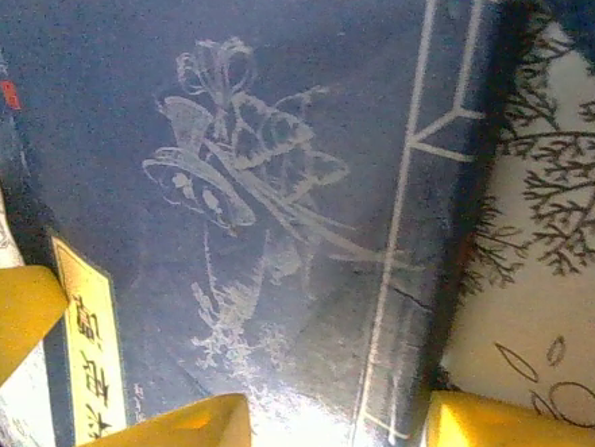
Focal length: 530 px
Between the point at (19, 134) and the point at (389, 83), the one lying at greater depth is the point at (19, 134).
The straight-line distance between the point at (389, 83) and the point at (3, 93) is 111 mm.
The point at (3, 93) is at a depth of 137 mm.
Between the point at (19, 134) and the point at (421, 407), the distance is 120 mm.
